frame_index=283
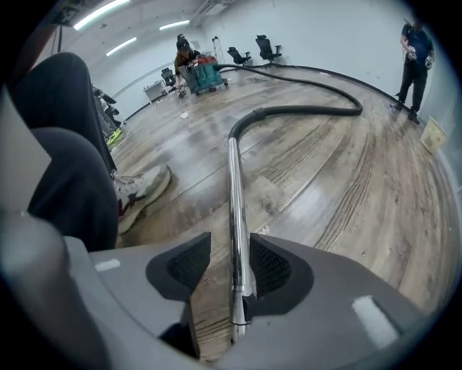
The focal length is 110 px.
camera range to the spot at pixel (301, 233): 0.178 meters
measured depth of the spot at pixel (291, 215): 0.201 meters
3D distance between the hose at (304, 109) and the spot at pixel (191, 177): 0.549 meters
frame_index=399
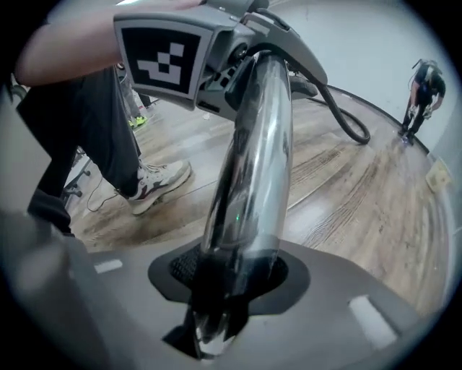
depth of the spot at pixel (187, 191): 0.364 meters
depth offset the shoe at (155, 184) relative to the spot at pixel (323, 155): -0.063 meters
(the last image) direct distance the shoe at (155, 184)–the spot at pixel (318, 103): 1.519 meters
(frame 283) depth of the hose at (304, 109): 0.388 meters
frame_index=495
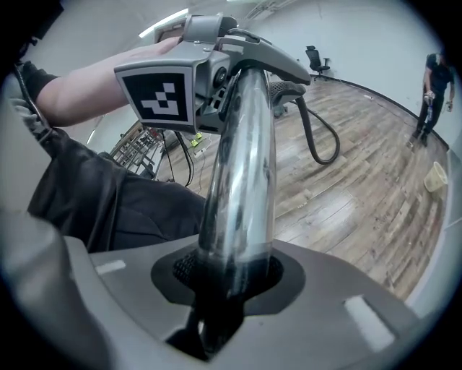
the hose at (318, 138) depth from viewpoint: 1.040 meters
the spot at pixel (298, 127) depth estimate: 1.263 meters
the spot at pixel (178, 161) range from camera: 2.063 meters
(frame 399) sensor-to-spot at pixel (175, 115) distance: 1.045 meters
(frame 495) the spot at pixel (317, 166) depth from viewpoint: 0.877 meters
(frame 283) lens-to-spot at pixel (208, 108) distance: 0.676 meters
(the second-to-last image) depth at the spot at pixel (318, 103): 0.822 meters
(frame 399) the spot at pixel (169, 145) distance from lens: 0.599 meters
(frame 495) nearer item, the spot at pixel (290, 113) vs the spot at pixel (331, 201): The spot at pixel (331, 201)
